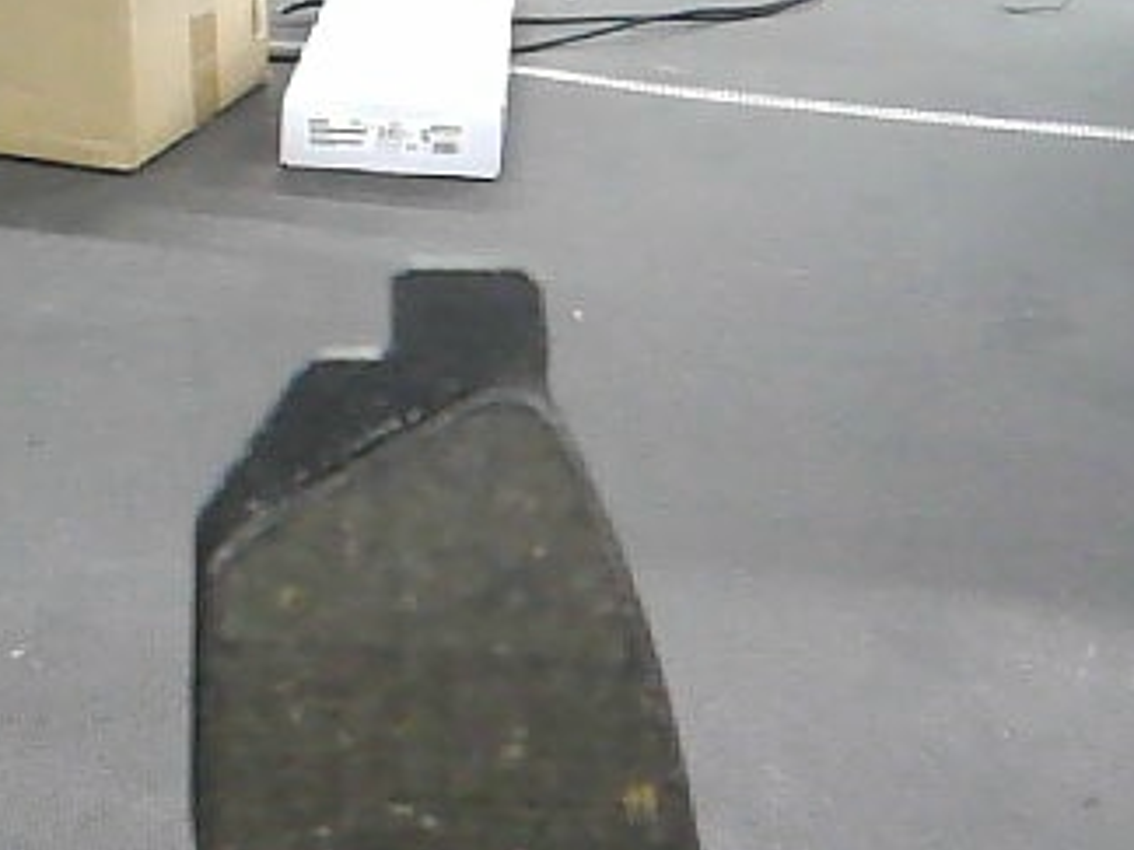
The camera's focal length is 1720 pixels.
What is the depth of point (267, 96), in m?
1.202
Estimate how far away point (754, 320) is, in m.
0.918
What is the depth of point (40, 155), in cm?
105.7
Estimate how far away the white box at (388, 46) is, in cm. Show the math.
True span ≈ 13.6 cm
Opposite edges: (308, 41), (510, 56)
Span in the image = √((510 - 308)² + (56 - 41)²) = 203 px
Depth = focal length × true span / span in the image = 1720 × 13.6 / 203 = 115.2 cm
